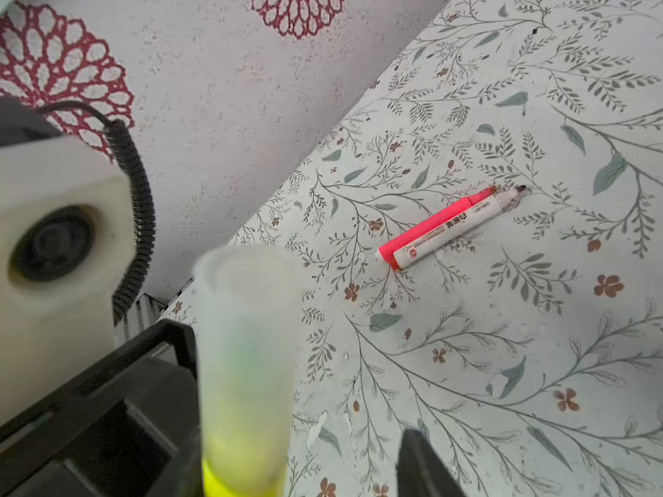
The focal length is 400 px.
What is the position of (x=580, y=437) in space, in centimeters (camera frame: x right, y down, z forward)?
(14.9, 10.5, 25.4)

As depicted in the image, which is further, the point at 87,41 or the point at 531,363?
the point at 87,41

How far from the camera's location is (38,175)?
76 millimetres

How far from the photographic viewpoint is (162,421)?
11.4 cm

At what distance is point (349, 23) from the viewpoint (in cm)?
59.7

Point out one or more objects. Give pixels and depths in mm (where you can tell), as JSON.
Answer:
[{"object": "pale translucent pen cap", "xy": [245, 360]}, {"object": "uncapped red pen", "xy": [445, 228], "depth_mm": 362}]

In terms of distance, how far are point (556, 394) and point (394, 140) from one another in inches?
12.21

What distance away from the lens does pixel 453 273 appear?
354mm

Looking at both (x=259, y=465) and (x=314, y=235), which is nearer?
(x=259, y=465)

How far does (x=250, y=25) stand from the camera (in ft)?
1.734

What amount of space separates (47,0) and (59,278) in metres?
0.491

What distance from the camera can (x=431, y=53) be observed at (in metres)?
0.532

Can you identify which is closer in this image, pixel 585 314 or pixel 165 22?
pixel 585 314

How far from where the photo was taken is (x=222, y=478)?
0.066m

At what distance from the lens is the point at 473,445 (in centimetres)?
28.1

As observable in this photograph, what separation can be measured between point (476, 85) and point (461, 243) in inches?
7.82

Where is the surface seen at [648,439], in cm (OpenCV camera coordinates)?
(17.5, 9.8, 23.7)

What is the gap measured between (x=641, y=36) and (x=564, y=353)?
0.290m
